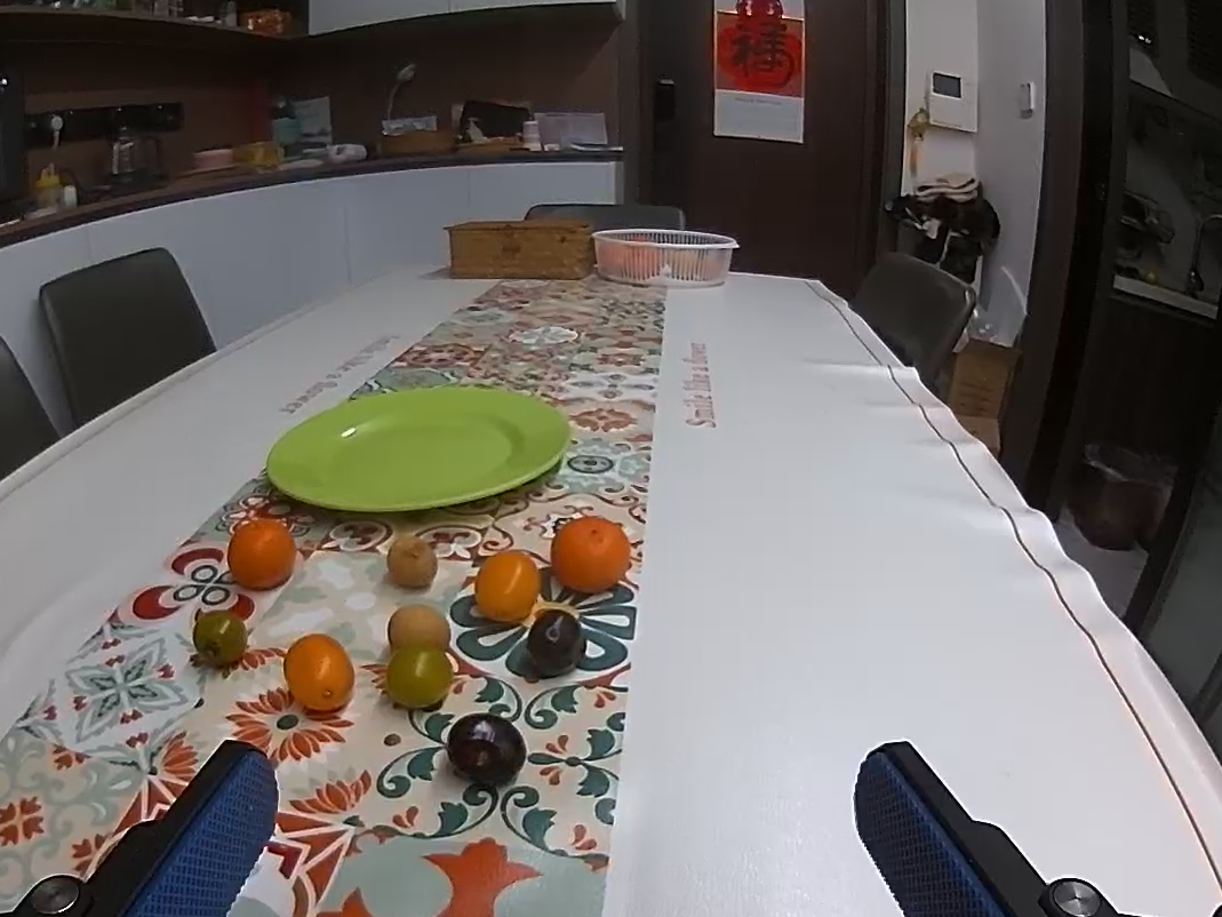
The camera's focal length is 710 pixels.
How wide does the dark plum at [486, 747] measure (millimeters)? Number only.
29
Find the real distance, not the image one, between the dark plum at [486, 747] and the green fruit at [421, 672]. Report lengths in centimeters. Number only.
5.2
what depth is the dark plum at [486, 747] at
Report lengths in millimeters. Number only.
249
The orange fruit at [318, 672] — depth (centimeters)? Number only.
27.7
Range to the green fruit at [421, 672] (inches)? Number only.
11.2
